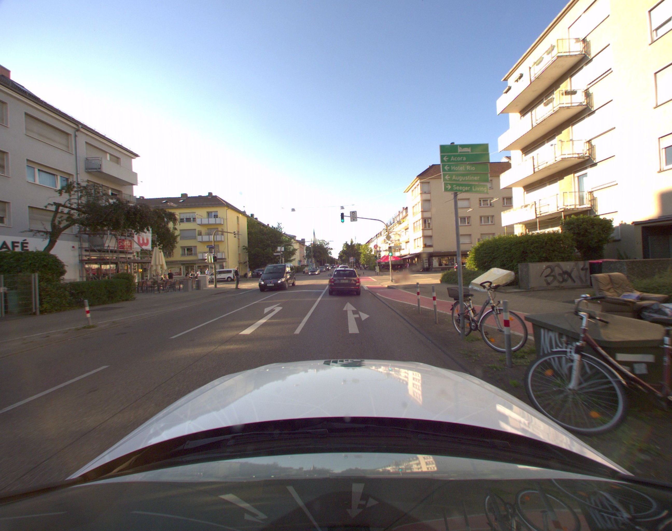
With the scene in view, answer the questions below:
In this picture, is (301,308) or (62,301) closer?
(301,308)

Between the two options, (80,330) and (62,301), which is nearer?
(80,330)

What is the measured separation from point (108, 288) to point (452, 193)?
51.4 feet

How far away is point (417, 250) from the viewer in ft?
137

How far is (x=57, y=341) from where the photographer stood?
6036 mm

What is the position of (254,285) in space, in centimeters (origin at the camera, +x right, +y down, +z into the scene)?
(-850, 208, 2479)

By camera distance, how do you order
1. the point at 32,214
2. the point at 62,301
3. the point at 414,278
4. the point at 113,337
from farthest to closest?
1. the point at 414,278
2. the point at 32,214
3. the point at 62,301
4. the point at 113,337

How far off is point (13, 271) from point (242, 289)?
1264cm

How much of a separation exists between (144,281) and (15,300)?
11730 mm

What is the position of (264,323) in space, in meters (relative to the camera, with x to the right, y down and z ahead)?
(-2.05, 1.59, 6.76)

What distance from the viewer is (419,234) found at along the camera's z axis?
1596 inches

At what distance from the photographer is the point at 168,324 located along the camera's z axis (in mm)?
7559

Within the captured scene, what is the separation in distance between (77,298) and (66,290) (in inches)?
25.9

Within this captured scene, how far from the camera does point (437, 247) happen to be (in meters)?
38.9

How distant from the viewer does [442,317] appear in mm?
6852

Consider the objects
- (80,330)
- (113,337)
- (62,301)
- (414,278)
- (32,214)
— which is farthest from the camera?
(414,278)

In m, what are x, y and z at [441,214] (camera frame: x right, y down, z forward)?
(15.63, -7.50, 38.90)

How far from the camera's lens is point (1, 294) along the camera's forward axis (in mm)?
8504

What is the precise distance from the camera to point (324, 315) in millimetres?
7770

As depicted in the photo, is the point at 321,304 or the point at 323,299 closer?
the point at 321,304

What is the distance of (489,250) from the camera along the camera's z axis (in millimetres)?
15687

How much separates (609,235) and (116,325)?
65.4ft

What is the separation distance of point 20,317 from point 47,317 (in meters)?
0.83
